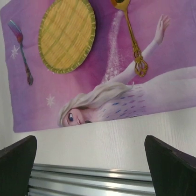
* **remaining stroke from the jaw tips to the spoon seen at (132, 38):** 25.3 cm.
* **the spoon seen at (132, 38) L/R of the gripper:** Right.
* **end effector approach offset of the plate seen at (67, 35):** 34.1 cm.
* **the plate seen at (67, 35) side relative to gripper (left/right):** Left.
